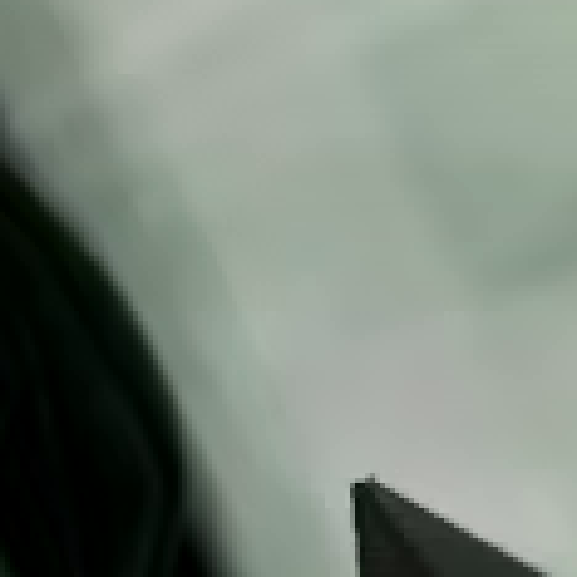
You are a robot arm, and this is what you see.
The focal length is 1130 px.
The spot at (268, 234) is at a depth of 19 centimetres.
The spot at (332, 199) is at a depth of 18 centimetres.
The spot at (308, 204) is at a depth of 19 centimetres.
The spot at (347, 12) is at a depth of 17 centimetres.
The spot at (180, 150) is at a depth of 19 centimetres.
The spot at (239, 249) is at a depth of 19 centimetres.
